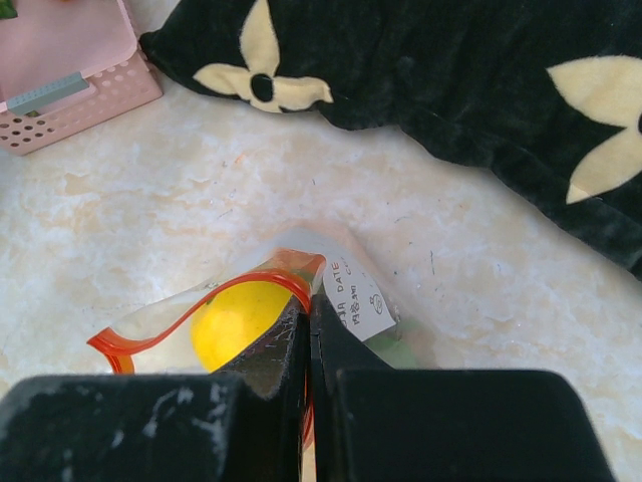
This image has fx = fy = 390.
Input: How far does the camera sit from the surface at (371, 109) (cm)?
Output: 38.1cm
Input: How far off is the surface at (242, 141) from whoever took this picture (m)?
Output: 0.455m
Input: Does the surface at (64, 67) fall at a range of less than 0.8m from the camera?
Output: yes
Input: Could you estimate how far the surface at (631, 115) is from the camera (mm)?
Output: 278mm
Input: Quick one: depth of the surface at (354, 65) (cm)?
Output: 35.3cm
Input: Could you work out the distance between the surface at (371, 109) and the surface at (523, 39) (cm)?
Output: 14.0cm
